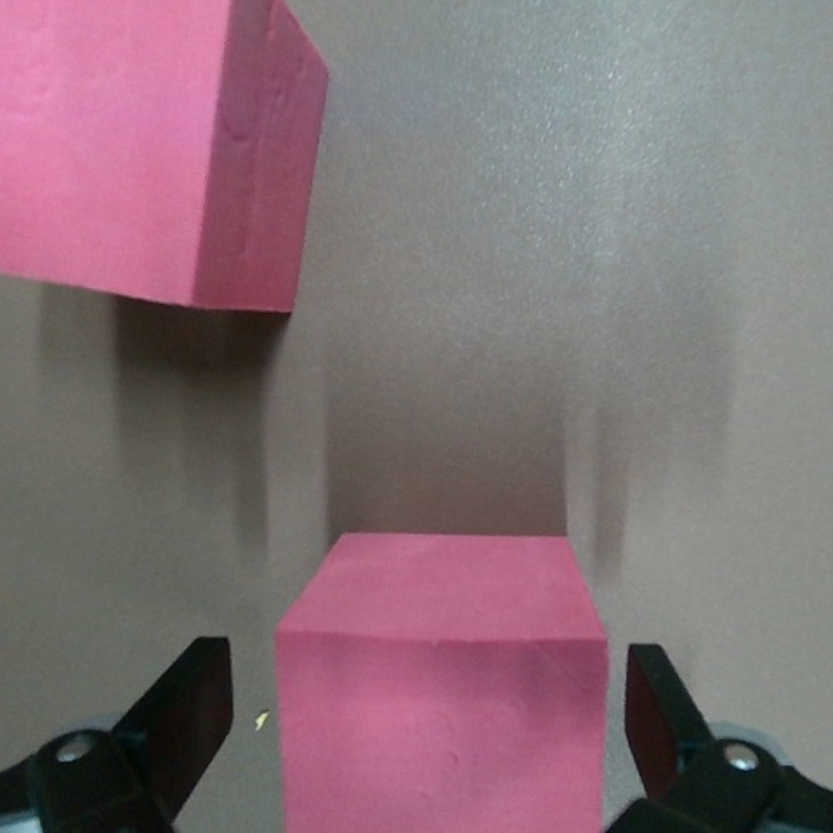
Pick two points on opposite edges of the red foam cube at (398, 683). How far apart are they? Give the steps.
Physical size ≈ 5.9 cm
Edge pixels: (278, 683), (606, 683)
Size in the image = 606 − 278 = 328 px
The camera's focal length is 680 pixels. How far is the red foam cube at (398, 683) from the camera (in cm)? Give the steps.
Distance = focal length × physical size ÷ size in the image = 680 × 5.9 ÷ 328 = 12.2 cm
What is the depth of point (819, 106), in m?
0.161
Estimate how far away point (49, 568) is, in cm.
18.3
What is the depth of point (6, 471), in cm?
18.0
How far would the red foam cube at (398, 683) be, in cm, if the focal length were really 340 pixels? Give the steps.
Distance = focal length × physical size ÷ size in the image = 340 × 5.9 ÷ 328 = 6.1 cm
